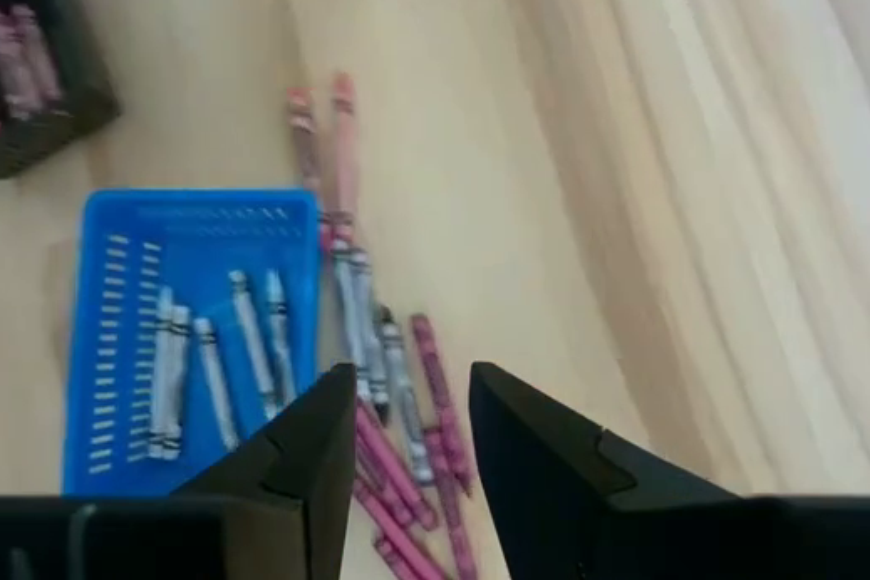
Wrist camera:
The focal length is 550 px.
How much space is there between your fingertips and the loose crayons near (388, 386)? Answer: About 17.0 cm straight-line.
